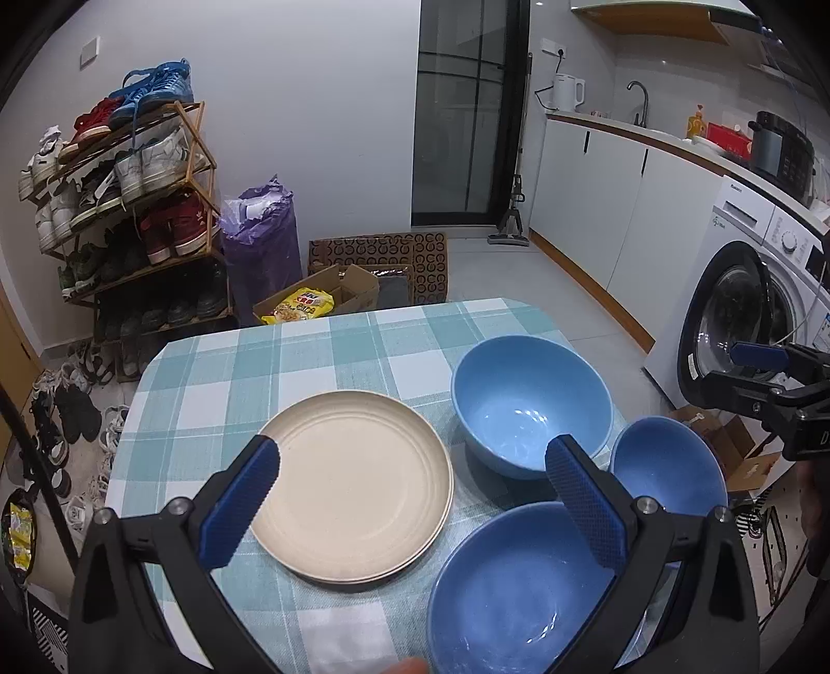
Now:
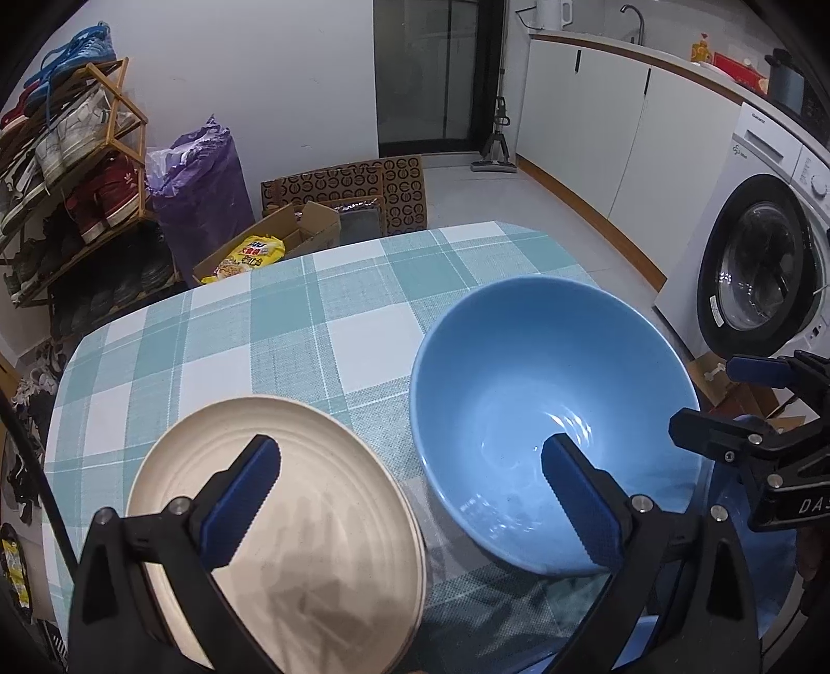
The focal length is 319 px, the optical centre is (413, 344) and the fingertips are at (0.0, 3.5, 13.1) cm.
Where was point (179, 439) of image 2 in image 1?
[285, 418]
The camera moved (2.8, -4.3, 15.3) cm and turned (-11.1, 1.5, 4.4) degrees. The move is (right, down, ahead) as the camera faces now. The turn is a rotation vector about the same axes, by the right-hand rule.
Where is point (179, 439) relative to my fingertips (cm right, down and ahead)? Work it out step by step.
Same point in image 1: (285, 418)
Lens distortion: too large to triangulate
Depth by eye: about 16.8 cm
Right of the camera: about -16.0 cm
Down from the camera: about 6.5 cm
From the fingertips = (right, down, depth) - fingertips = (-16.0, 6.5, 16.8) - (0.0, 3.5, 13.1) = (-16.0, 3.0, 3.7) cm
Between the fingers? no
